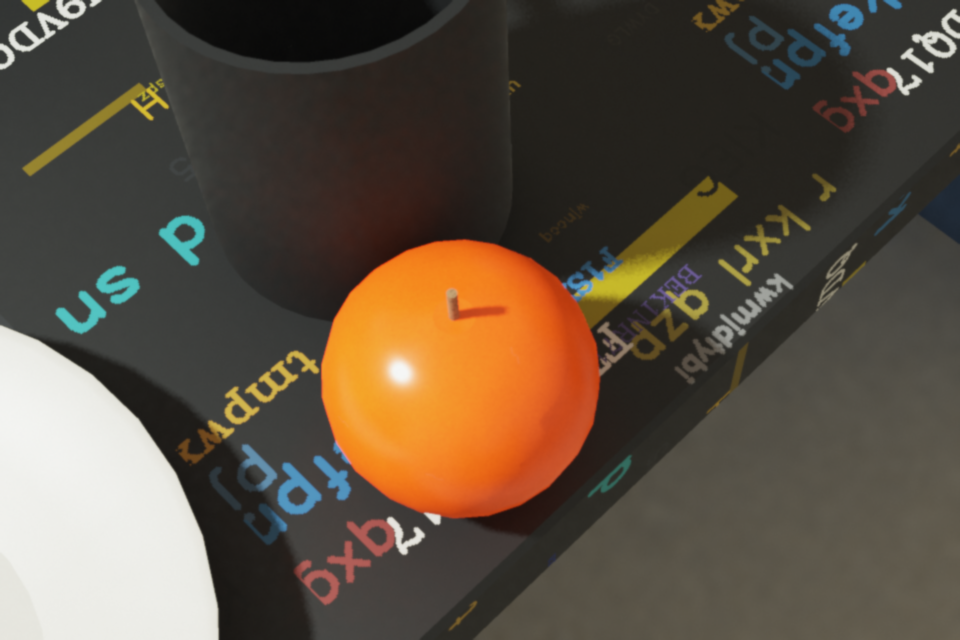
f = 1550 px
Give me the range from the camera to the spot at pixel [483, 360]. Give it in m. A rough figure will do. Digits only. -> 0.34
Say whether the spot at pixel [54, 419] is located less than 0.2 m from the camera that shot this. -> No
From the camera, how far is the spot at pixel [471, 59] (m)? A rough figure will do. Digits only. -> 0.35
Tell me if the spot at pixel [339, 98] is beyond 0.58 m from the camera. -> No
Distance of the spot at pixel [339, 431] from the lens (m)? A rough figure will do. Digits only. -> 0.36
